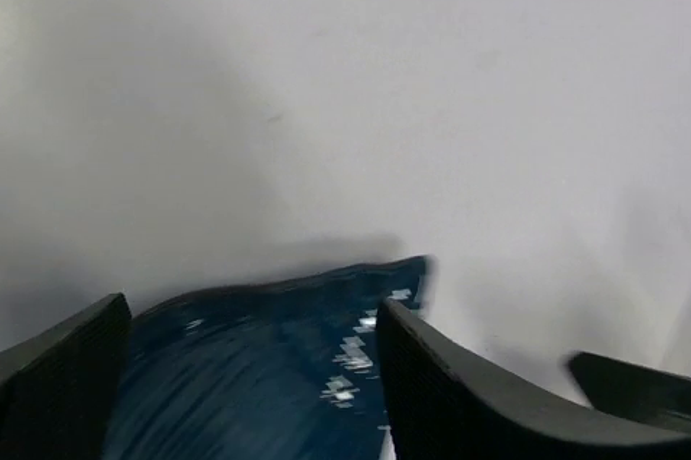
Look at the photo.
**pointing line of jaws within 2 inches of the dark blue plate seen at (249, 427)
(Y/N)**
N.

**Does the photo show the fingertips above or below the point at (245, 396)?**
Above.

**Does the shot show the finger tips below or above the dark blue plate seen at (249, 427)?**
Above.

